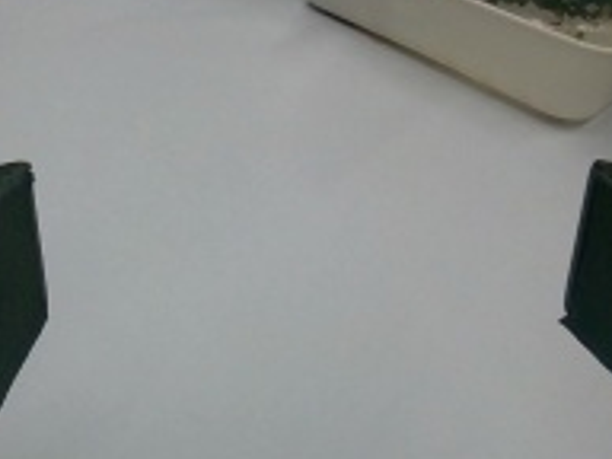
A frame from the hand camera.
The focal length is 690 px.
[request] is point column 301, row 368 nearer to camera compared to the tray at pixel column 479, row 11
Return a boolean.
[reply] true
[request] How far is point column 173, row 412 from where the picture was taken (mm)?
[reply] 222 millimetres
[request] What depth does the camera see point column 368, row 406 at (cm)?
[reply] 24 centimetres
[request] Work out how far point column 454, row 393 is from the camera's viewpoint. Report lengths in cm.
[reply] 25 centimetres
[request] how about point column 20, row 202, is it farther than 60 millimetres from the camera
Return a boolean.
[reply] true
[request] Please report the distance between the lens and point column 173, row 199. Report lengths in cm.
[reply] 30 centimetres
